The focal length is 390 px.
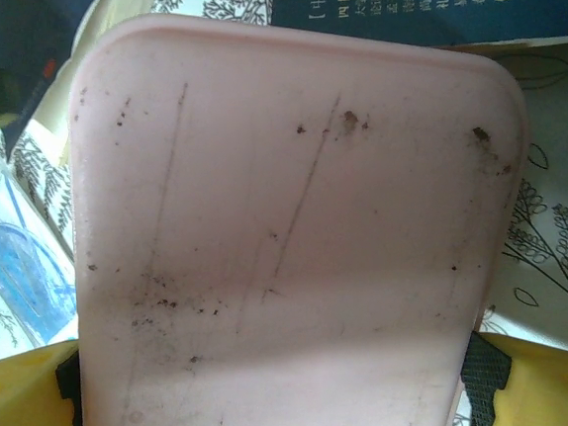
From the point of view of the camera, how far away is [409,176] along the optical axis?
0.071 m

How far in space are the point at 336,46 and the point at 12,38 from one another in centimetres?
15.5

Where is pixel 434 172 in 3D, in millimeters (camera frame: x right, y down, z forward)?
(28, -8, 72)

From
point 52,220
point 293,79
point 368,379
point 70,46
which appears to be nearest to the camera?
point 293,79

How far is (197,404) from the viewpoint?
0.254ft

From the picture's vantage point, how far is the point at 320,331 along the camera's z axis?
0.078 metres

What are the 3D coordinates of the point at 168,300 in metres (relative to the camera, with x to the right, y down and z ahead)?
(-0.021, 0.016, 0.070)

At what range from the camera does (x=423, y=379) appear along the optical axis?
0.087 metres

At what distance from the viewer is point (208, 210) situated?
0.066 metres

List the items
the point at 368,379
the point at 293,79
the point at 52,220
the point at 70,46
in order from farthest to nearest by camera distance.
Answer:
the point at 52,220 → the point at 70,46 → the point at 368,379 → the point at 293,79

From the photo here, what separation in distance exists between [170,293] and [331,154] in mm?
38

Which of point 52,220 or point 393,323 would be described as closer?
point 393,323

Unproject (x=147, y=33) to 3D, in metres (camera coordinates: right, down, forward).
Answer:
(-0.020, -0.027, 0.057)

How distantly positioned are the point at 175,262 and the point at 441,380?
66 millimetres

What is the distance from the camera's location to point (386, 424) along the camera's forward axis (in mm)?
89

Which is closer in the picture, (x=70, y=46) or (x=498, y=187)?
(x=498, y=187)

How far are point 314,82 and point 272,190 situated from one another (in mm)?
19

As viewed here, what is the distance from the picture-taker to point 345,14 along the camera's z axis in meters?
0.098

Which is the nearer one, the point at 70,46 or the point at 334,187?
the point at 334,187

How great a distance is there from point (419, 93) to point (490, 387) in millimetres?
65

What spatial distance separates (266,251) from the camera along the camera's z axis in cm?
7.0

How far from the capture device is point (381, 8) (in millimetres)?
93
